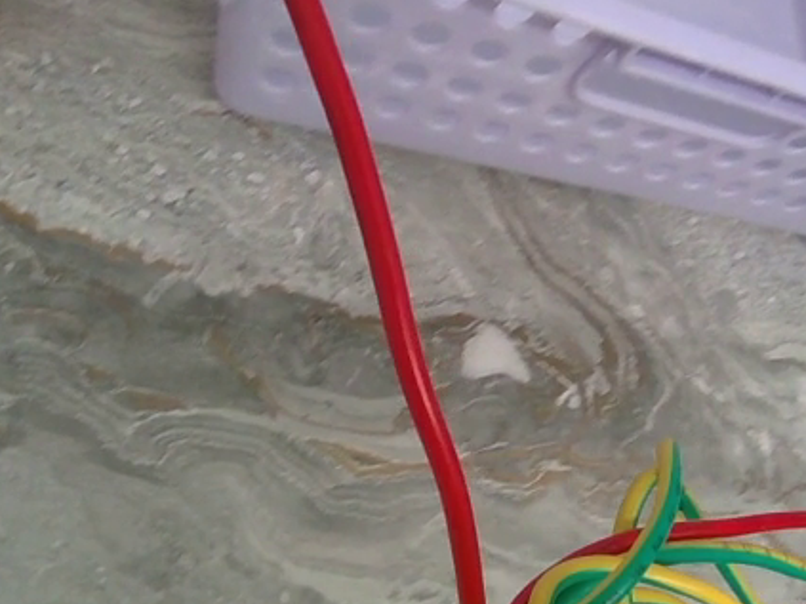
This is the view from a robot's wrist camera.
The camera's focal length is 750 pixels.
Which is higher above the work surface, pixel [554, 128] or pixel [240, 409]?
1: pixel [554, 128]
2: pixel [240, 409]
1
